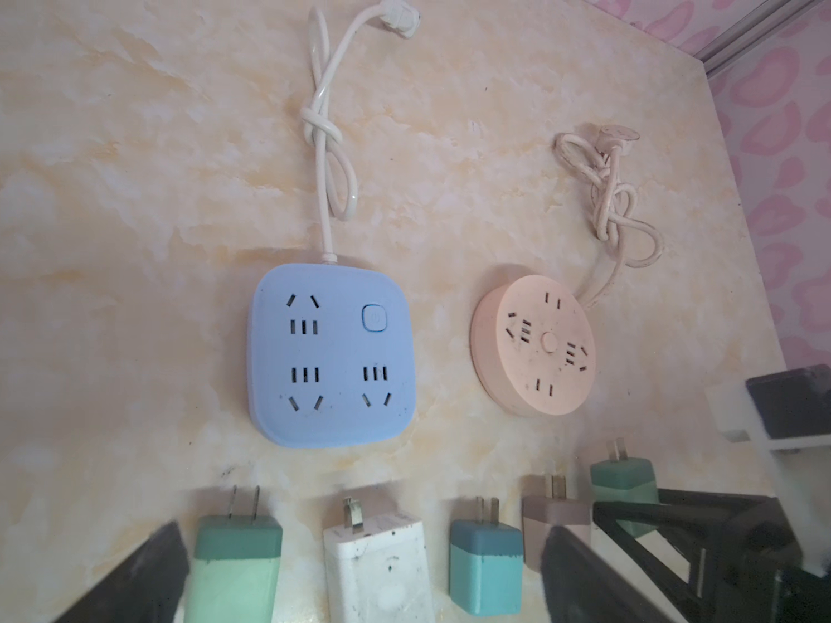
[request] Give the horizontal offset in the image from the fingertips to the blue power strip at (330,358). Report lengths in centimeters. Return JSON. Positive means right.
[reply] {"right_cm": -1.4}
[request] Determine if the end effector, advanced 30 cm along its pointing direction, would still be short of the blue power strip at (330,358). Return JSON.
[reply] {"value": false}
